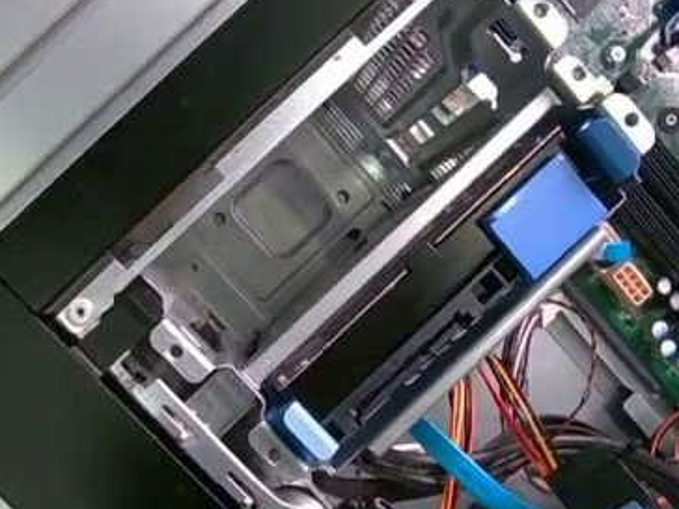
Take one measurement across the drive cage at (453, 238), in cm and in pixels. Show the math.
Actual size ≈ 14.2 cm
Opposite edges: (197, 471), (614, 93)
Size in the image = √((614 − 197)² + (471 − 93)²) = 563 px
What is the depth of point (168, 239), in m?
0.172
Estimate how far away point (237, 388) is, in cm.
19.0
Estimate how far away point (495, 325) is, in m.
0.200
